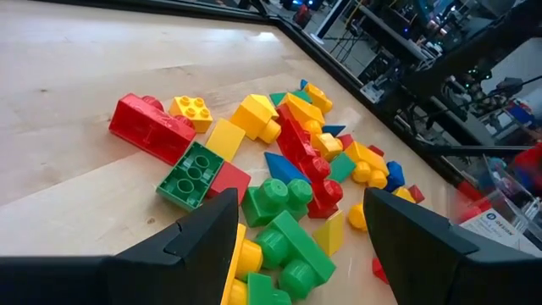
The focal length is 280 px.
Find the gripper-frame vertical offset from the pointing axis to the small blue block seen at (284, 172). down by 6.5 centimeters
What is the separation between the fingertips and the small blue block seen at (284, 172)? 19.1 centimeters
